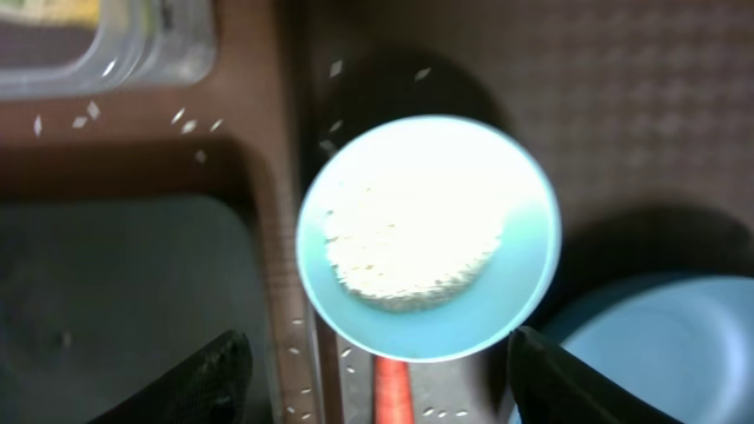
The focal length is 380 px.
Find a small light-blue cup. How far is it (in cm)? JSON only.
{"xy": [441, 333], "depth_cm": 20.3}
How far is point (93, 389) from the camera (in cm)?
24.0
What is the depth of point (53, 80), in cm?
10.8
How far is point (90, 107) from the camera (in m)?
0.200
